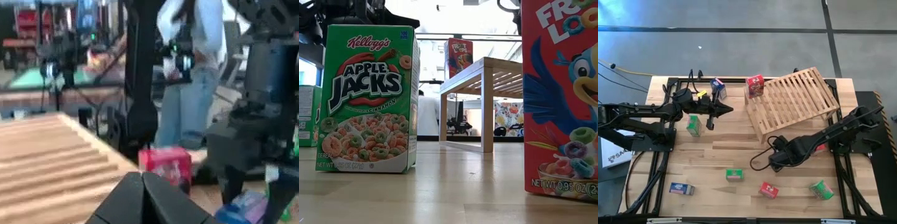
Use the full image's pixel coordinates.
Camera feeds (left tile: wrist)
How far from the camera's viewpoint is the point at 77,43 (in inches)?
71.35

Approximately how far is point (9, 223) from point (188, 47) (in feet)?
5.01

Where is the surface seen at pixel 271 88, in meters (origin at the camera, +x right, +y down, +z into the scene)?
(0.115, -0.022, 0.336)

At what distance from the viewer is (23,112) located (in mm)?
1577

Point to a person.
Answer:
[206, 23]

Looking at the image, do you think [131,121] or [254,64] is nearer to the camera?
[254,64]

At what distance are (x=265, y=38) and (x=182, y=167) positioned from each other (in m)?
0.25

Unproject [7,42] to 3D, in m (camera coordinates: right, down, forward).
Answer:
(-2.074, -1.022, 4.796)

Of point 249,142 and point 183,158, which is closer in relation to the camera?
point 249,142

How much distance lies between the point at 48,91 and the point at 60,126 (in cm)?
118.5

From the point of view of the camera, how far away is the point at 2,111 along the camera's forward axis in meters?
1.53

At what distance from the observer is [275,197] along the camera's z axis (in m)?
0.35

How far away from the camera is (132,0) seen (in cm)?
53.0

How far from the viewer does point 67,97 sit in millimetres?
1620

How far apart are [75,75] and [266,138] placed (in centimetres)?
165.8

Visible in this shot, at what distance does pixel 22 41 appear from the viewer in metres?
4.85

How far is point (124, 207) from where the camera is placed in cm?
7.7

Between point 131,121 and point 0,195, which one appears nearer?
point 0,195
